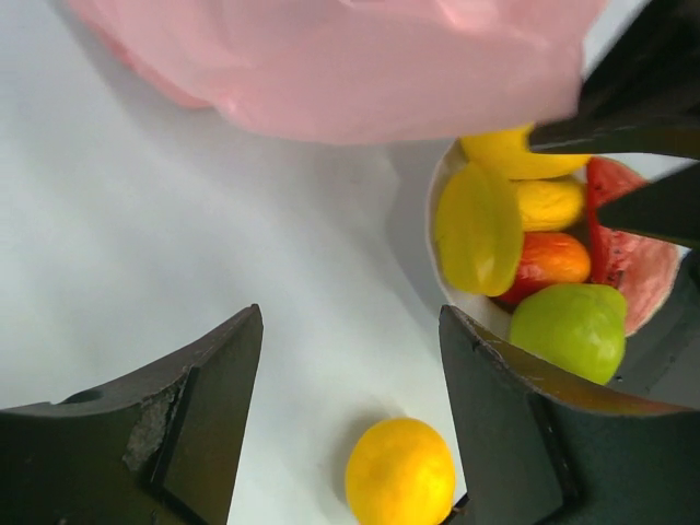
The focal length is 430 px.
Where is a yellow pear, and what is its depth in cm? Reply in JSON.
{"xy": [400, 473], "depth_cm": 26.6}
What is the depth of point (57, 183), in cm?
28.1
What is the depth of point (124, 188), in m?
0.293
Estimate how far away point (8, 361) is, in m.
0.260
